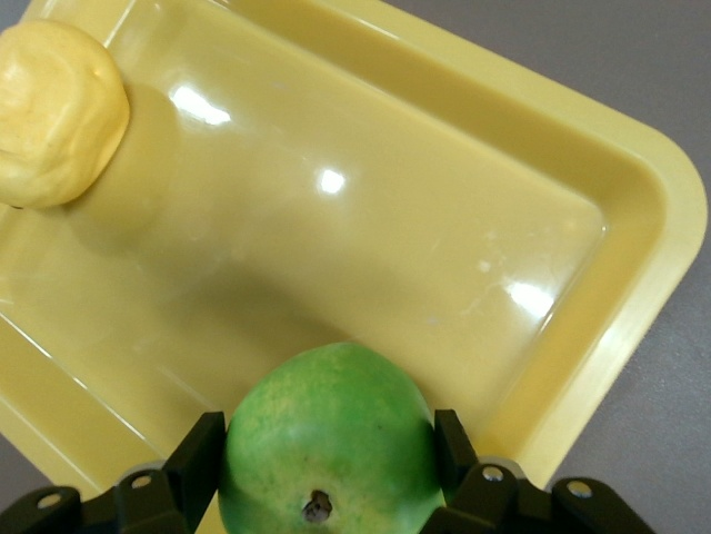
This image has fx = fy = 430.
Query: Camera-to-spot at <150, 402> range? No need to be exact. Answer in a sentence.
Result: In camera coordinates, the spot at <150, 402> has a depth of 9 inches.
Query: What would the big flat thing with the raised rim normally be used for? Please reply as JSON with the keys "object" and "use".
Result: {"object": "tray", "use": "holding or carrying items such as food"}
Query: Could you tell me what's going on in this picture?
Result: A black gripper has its fingers on either side of a round green fruit-like object over a shiny yellow tray, with a lumpy yellow object at the left edge and a grey surface underneath.
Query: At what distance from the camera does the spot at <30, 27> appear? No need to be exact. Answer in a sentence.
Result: The spot at <30, 27> appears at a camera distance of 8 inches.
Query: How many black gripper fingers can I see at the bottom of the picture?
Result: There are two black gripper fingers.
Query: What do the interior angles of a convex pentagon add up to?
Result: 540 degrees
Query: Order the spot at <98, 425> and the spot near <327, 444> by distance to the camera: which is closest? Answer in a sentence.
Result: Comparing the spot at <98, 425> and the spot near <327, 444>, the smaller distance from the camera belongs to the spot near <327, 444>.
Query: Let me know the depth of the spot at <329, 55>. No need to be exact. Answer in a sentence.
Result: The camera sees the spot at <329, 55> at a depth of 8 inches.
